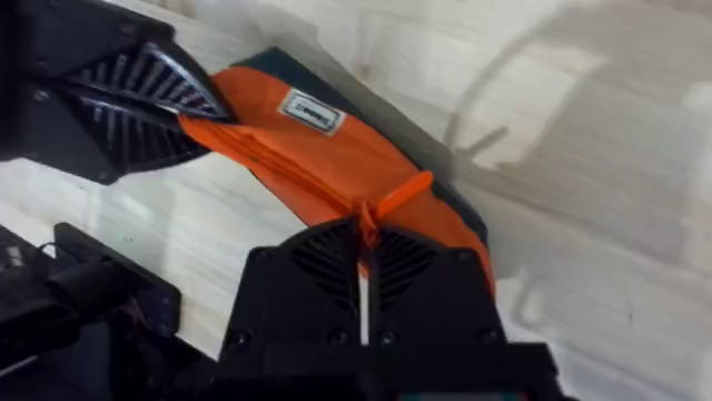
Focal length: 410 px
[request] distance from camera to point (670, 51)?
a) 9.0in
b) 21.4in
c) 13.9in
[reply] a)
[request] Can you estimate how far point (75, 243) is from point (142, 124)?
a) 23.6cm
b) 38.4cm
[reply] b)
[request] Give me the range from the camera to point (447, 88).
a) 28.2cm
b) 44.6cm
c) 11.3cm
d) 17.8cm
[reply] a)
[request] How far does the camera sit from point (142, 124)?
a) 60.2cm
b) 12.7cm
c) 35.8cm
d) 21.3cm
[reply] d)
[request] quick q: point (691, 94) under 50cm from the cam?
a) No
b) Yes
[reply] b)
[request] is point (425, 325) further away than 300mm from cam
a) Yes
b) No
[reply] b)
